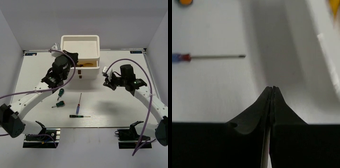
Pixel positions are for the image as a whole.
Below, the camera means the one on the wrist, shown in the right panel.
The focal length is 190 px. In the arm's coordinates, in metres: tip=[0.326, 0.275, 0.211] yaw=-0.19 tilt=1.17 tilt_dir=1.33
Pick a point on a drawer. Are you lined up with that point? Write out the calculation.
Drawer: at (327, 54)
Spot straight below the gripper: (265, 110)
Gap right in the image ≈ 0.033 m
Gap up in the image ≈ 0.020 m
Image right, in the arm's axes = (cos(yaw), sin(yaw)) = (cos(-0.19), sin(-0.19)) = (0.982, -0.189)
Image up, in the arm's axes = (-sin(yaw), cos(yaw)) = (0.189, 0.982)
Move = gap right · image right + gap up · image up = 0.033 · (0.982, -0.189) + 0.020 · (0.189, 0.982) = (0.036, 0.013) m
Target = tip + move = (0.326, 0.275) + (0.036, 0.013) = (0.362, 0.288) m
Length of the move = √(0.036² + 0.013²) = 0.038 m
Lined up (within 0.02 m)? 0.038 ≥ 0.02, so no
